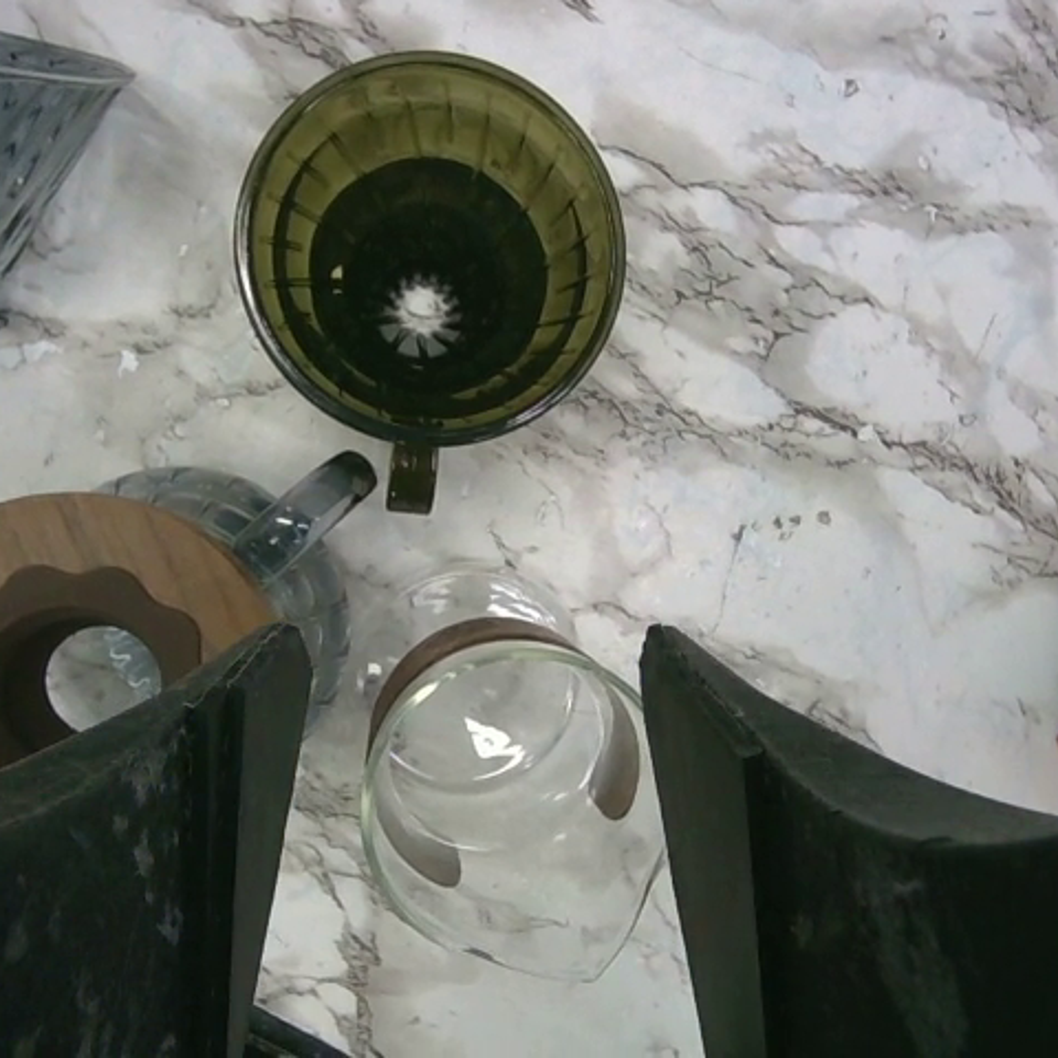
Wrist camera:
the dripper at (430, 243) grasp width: 10.5 centimetres
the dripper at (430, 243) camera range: 29.5 centimetres
